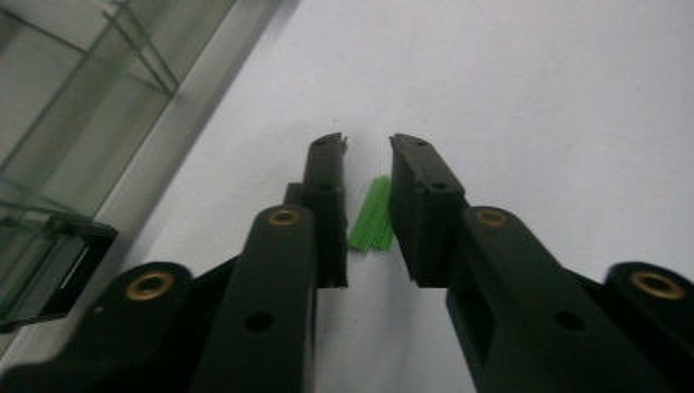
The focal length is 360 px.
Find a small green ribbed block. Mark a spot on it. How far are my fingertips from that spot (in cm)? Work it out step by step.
Where the fingertips would meet: at (362, 181), depth ≈ 10.8 cm
Small green ribbed block: at (372, 231), depth ≈ 11.4 cm
Forward = object depth − fingertip depth = 11.4 − 10.8 = 0.6 cm
Right of the fingertips ≈ 0.3 cm
Down from the fingertips ≈ 1.6 cm
Straight-line distance = √(forward² + right² + down²) = √(0.6² + 0.3² + 1.6²) = 1.7 cm
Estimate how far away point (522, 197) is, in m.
0.127
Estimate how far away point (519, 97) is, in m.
0.134
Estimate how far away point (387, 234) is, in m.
0.116
